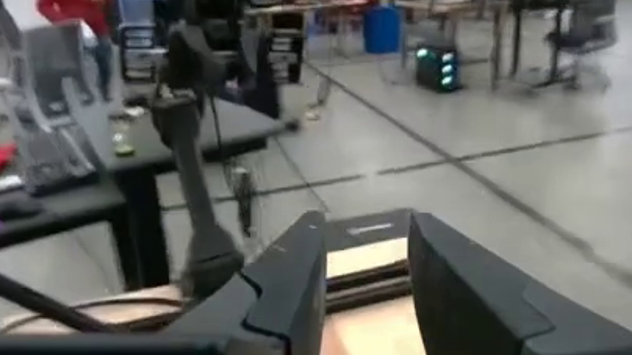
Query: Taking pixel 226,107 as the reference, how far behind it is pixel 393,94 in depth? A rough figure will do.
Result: about 3.8 m
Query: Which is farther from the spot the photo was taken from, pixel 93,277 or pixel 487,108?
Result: pixel 487,108
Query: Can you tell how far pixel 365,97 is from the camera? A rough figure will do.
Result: about 5.2 m
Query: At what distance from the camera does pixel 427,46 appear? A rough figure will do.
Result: about 5.3 m
